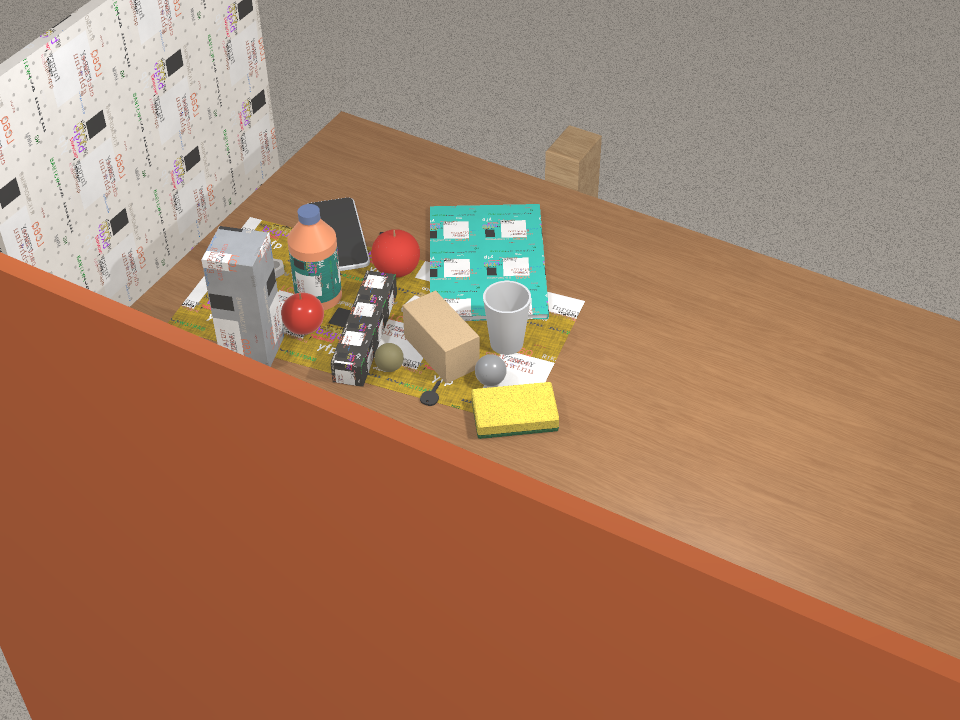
How far back from the lens is the box @ <244, 293>? I need it in centimetres.
=> 187
Let me check the distance from the cup @ <506, 315> to the sponge @ <515, 410>. I need it in centimetres.
=> 13
How far into the scene is the sponge @ <515, 410>, counting from the camera? I need it in centimetres.
=> 188
Camera-to-cup @ <506, 315> range? I need it in centimetres.
=> 192
distance from camera to the spot at <541, 429>? I need it in centimetres.
=> 188
